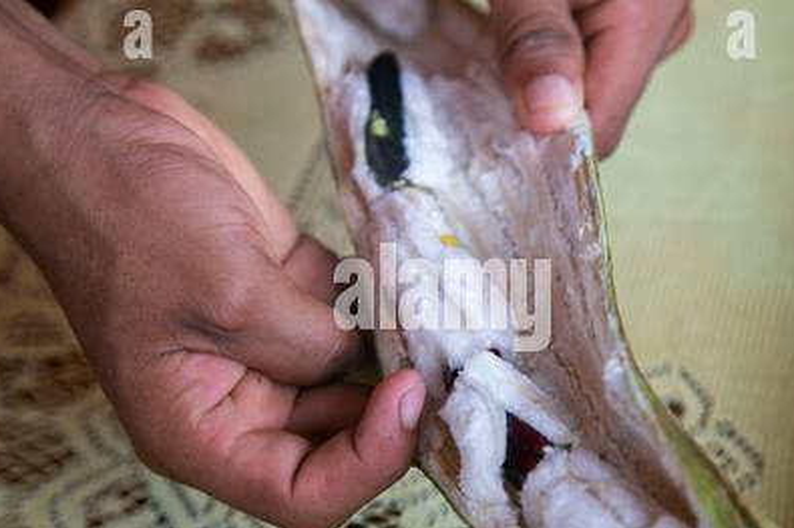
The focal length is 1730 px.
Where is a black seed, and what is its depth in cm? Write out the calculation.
Position in the image: (386, 121)
Opposite edges: (384, 53), (388, 185)
Size in the image = sqrt((388 - 384)**2 + (185 - 53)**2) = 132 px
Actual size ~ 3.0 cm
Distance from the camera = focal length * actual size / size in the image = 1730 * 3.0 / 132 = 39.3 cm
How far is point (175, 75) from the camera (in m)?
0.521
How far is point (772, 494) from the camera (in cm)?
40.0
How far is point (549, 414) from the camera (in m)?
0.335
